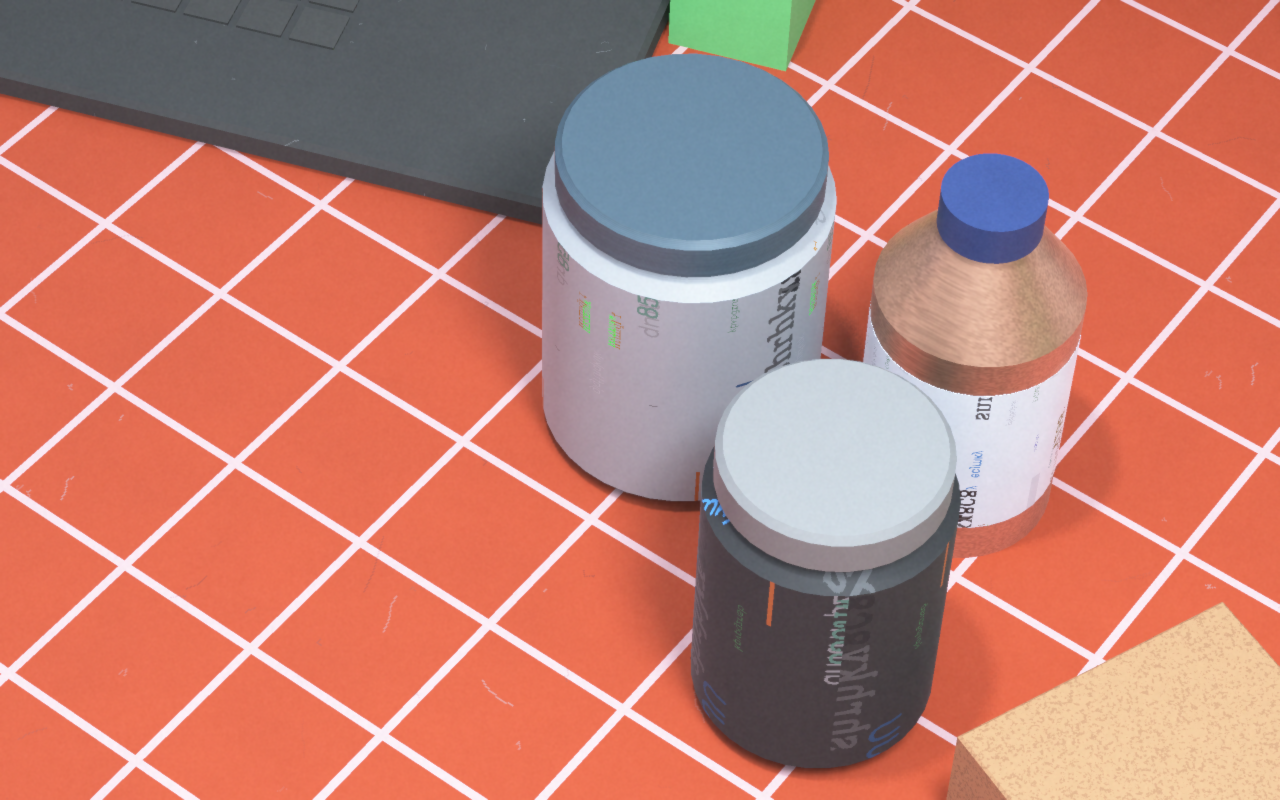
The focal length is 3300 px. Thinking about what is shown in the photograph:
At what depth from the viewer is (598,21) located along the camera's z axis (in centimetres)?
112.1

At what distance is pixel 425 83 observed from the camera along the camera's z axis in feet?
3.609

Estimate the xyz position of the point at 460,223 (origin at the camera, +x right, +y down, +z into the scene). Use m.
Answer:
(-0.058, -0.057, 1.076)

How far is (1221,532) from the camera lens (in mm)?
1002

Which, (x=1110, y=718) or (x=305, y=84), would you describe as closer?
(x=1110, y=718)

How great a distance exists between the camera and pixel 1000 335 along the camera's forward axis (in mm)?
923

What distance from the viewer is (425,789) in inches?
36.81

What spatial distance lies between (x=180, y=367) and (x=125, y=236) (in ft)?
0.196

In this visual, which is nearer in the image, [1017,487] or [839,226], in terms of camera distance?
[1017,487]

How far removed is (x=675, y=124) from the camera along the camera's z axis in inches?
37.19

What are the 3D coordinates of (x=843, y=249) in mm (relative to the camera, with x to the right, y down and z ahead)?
(66, -49, 1073)

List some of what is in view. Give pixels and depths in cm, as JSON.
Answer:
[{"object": "bottle", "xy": [986, 337], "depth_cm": 92.3}]

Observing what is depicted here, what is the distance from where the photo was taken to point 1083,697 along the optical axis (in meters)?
0.908

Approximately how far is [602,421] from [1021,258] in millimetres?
139

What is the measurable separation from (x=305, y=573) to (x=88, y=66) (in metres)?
0.218

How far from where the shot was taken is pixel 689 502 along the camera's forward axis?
1.004 metres

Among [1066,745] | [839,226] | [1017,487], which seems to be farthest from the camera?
[839,226]

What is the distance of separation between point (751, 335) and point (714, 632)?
0.291 ft
